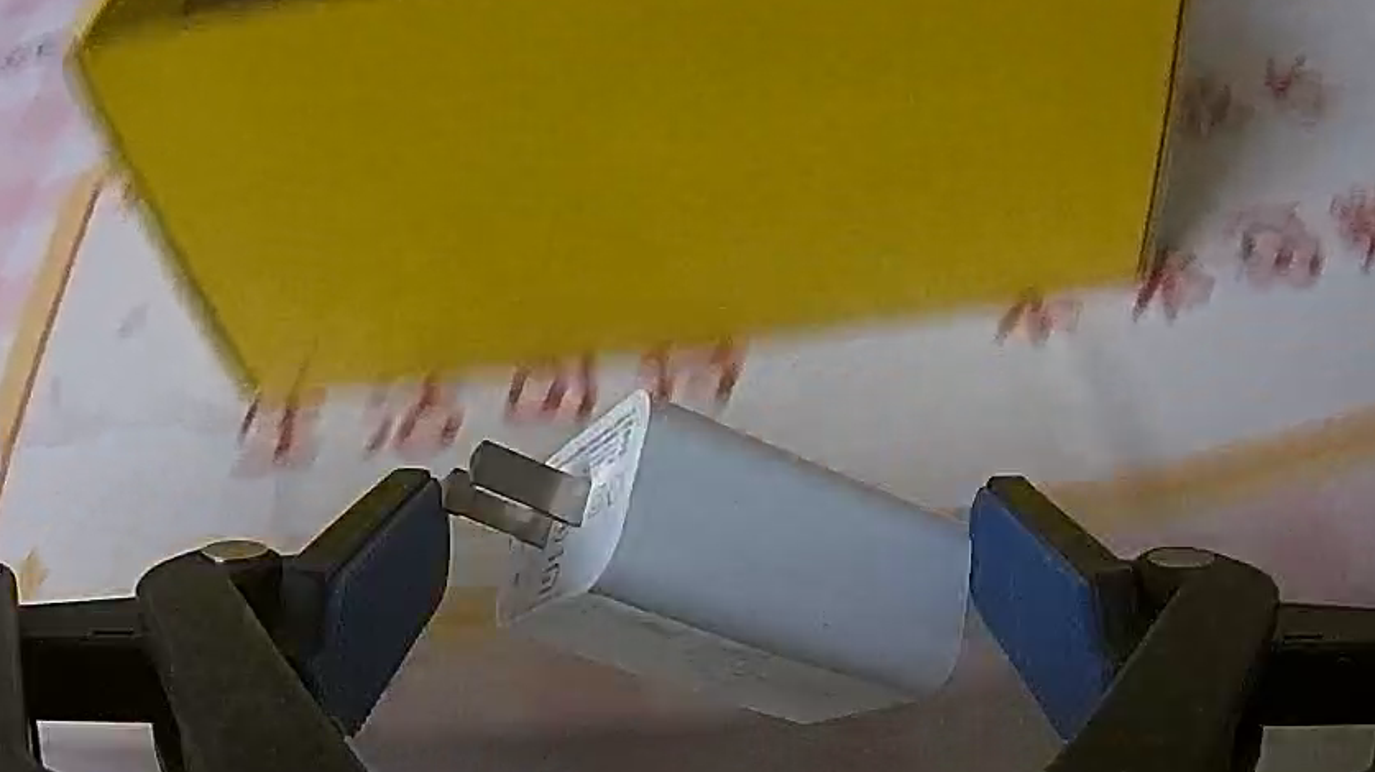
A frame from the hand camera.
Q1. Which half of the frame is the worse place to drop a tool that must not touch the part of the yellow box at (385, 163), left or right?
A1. left

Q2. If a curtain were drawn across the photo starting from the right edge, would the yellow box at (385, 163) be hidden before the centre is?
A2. no

